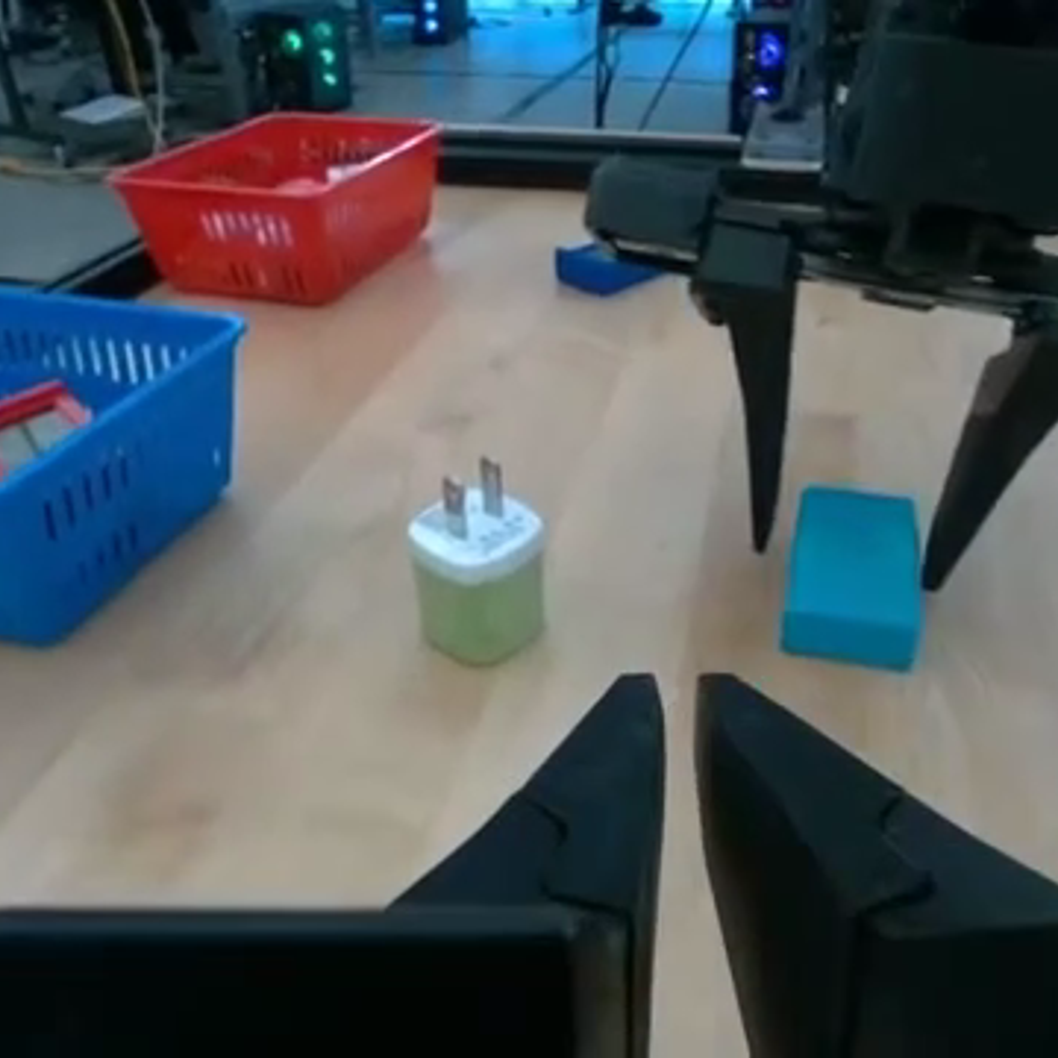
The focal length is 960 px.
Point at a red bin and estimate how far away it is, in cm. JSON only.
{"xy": [268, 224], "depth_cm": 43.4}
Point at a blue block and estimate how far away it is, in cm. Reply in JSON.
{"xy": [856, 601], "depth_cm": 24.7}
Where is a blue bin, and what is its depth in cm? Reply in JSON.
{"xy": [1, 559], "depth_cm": 23.0}
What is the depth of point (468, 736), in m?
0.23
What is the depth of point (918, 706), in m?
0.24
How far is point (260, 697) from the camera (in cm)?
24.1
